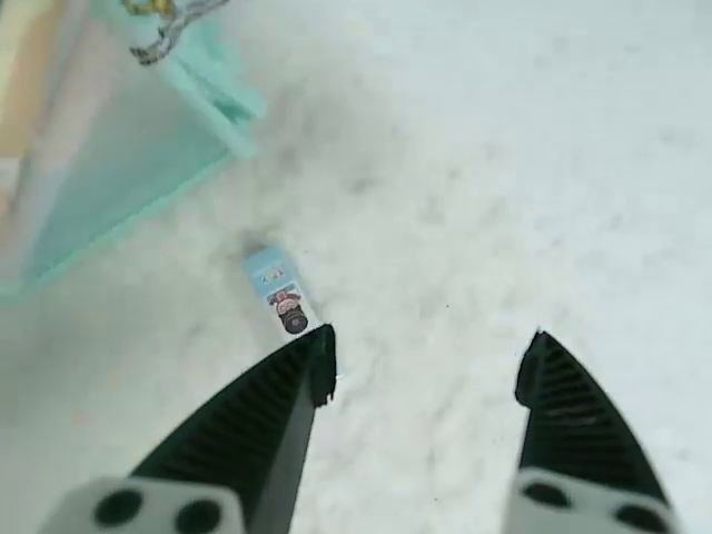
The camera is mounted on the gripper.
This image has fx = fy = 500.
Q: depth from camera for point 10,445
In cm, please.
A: 19.8 cm.
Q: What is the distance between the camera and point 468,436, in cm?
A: 22.6 cm.
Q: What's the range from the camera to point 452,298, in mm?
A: 231 mm.
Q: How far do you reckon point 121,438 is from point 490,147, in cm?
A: 20.7 cm.
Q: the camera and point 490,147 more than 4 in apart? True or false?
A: True.
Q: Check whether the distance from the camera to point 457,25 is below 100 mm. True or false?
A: False.
